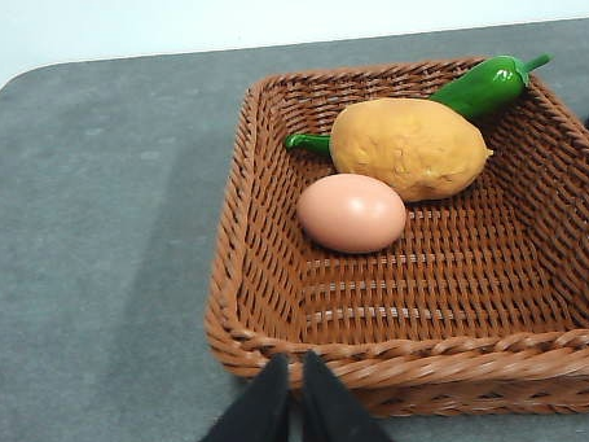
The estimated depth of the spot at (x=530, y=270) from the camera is 0.309 m.
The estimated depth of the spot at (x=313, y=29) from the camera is 0.707 m.
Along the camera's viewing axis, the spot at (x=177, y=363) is 0.284 m out.
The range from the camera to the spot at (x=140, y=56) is 0.709 m.
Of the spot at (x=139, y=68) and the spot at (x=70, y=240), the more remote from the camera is the spot at (x=139, y=68).
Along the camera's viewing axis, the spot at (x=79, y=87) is 0.633 m out.
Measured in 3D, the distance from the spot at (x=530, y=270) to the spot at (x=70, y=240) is 0.278 m.
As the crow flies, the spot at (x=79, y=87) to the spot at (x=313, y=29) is 0.277 m.
